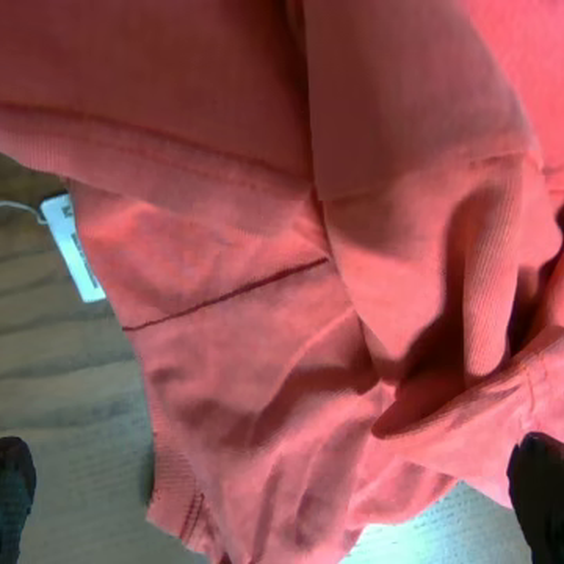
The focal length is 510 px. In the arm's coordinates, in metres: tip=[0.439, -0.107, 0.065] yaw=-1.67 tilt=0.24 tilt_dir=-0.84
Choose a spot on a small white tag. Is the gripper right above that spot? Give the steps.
Small white tag: pixel (58, 212)
Going straight down, the gripper lands at: (238, 345)
Error right in the picture ≈ -0.050 m
Error up in the picture ≈ 0.038 m
Picture right, in the arm's axes = (cos(yaw), sin(yaw)) = (cos(-1.67), sin(-1.67)) = (-0.099, -0.995)
Picture up, in the arm's axes = (-sin(yaw), cos(yaw)) = (0.995, -0.099)
Move = error right × picture right + error up × picture up = -0.050 × (-0.099, -0.995) + 0.038 × (0.995, -0.099) = (0.043, 0.046) m
Goal = tip + move = (0.439, -0.107) + (0.043, 0.046) = (0.482, -0.061) m
Length of the move = √(0.043² + 0.046²) = 0.063 m
Lined up (within 0.02 m)? 0.063 ≥ 0.02, so no
